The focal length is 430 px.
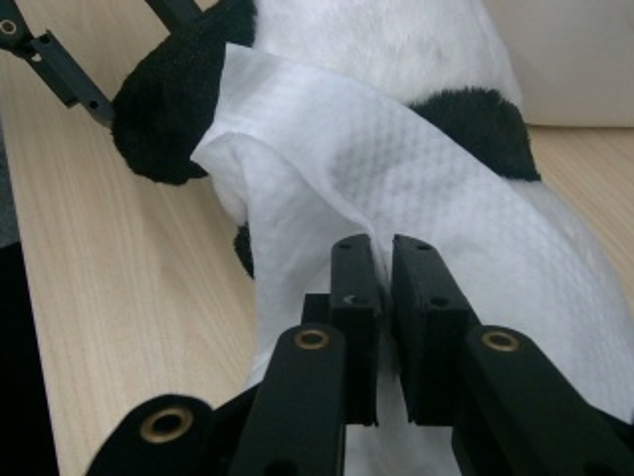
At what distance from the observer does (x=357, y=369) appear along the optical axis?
75 millimetres

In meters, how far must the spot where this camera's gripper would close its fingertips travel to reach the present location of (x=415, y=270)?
0.027

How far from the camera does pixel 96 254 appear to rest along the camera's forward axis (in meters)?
0.248

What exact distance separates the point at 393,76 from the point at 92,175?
21.2 cm

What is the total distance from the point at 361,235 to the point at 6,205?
1263mm

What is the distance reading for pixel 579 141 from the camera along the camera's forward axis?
286mm

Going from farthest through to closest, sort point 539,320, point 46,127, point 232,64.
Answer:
point 46,127 → point 232,64 → point 539,320

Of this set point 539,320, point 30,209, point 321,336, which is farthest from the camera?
point 30,209

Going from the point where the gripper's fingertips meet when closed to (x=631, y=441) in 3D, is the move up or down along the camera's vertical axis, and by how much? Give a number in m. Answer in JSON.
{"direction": "down", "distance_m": 0.020}

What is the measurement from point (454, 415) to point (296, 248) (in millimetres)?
58

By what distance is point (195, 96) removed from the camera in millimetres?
158

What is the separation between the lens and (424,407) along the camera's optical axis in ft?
0.243

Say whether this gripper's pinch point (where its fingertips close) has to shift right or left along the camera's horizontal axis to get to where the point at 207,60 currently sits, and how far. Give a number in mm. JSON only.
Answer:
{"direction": "left", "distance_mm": 54}

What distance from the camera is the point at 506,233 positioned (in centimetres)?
12.0

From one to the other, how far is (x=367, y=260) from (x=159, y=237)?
0.192 m

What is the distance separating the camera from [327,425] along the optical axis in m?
0.051

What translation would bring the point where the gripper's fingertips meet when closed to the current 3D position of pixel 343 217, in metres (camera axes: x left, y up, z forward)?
(0.007, 0.012, 0.004)

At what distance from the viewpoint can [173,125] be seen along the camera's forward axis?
0.163m

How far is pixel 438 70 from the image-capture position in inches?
6.14

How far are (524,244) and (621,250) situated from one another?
0.559ft

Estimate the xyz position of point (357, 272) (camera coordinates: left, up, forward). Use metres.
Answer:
(-0.008, -0.007, 0.086)

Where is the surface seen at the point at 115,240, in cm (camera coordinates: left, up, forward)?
(11.5, -0.2, 25.3)

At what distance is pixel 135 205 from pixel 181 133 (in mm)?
120

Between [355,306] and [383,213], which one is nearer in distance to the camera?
[355,306]

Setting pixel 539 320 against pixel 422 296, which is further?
pixel 539 320

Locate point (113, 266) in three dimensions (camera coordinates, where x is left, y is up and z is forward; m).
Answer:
(0.112, -0.016, 0.244)
